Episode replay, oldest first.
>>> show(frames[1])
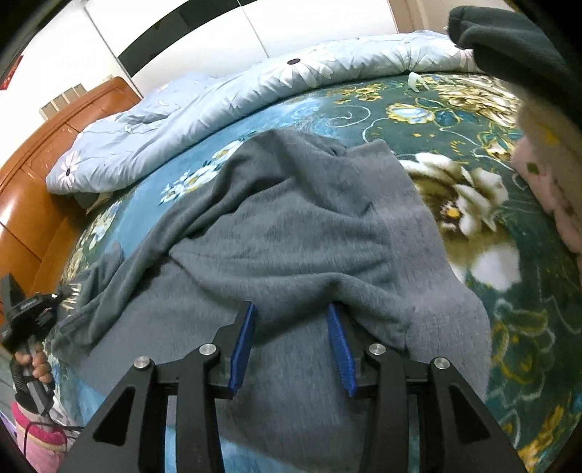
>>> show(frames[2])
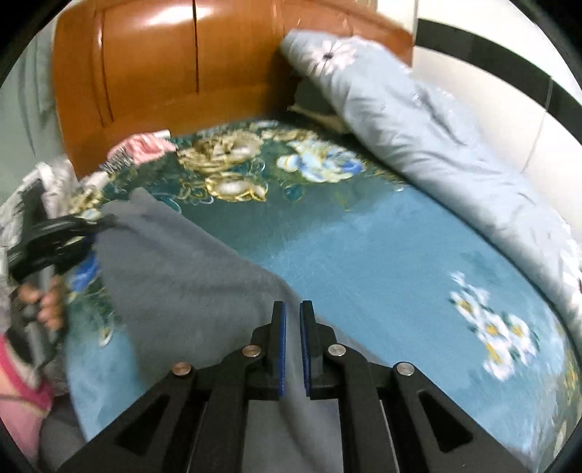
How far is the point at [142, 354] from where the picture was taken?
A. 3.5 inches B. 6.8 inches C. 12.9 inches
B
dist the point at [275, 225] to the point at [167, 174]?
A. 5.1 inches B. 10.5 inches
B
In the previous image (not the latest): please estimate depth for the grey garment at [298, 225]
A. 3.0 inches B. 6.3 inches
B
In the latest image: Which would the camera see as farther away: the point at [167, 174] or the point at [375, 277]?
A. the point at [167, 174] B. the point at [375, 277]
A
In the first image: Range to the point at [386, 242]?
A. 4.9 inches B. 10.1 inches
A
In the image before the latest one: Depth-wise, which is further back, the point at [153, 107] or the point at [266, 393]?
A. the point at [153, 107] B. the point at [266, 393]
A
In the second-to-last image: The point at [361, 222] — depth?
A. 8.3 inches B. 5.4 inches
B
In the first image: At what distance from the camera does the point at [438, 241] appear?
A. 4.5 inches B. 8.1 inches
A
